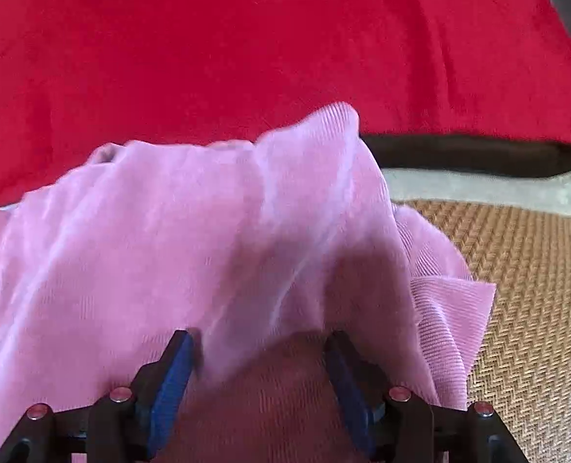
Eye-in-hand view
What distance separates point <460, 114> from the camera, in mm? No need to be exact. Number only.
241
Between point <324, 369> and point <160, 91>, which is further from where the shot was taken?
point <160, 91>
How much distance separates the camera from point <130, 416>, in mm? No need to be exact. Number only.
60
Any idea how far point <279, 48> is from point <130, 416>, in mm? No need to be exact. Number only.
276
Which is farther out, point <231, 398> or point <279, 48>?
point <279, 48>
